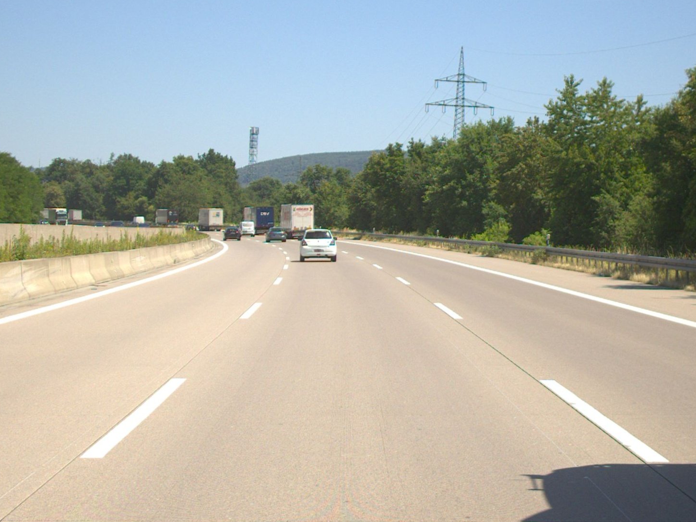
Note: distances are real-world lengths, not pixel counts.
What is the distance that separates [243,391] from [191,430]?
3176 millimetres

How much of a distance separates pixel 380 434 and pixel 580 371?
6286 millimetres

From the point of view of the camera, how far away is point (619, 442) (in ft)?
39.9

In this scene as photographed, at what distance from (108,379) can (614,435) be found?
6548 millimetres

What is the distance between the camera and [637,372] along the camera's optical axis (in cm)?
1837

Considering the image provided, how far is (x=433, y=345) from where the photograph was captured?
22453mm

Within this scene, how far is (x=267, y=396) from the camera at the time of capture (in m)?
15.3

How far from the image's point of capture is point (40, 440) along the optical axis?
12070 millimetres

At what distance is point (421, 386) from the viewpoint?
16442 millimetres

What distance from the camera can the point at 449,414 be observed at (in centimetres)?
1392

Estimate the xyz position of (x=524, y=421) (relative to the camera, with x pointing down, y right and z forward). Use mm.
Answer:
(1309, 1449, 13481)

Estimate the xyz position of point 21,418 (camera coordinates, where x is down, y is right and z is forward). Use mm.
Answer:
(1286, -2686, 13570)

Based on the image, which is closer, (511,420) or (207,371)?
(511,420)

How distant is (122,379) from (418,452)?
20.3ft

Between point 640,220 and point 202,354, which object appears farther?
point 640,220

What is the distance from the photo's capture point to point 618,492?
9913 mm

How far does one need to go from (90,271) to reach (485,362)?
26.1 m

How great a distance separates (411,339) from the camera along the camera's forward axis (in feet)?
77.5

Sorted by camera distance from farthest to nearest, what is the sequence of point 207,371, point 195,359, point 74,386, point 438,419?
point 195,359
point 207,371
point 74,386
point 438,419

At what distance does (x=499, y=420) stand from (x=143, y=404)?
325 centimetres

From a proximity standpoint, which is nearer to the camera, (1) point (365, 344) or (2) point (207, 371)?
(2) point (207, 371)

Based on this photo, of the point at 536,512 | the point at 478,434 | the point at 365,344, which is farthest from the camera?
the point at 365,344

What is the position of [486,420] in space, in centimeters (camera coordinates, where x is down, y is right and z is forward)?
(131, 115, 1359)
